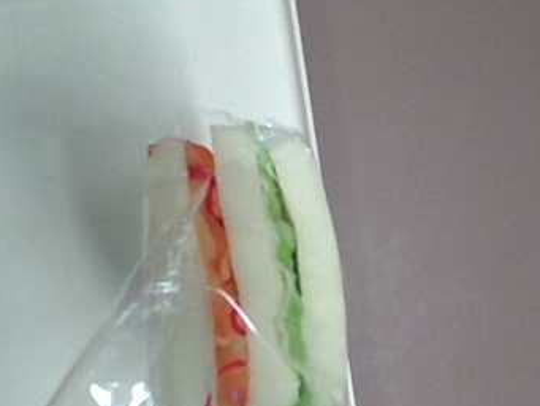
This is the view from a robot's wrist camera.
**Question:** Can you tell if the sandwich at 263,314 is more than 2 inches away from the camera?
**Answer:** yes

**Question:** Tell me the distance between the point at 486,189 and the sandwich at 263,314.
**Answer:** 270 millimetres

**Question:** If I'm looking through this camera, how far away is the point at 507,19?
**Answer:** 371 millimetres

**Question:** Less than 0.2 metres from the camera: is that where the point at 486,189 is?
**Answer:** no

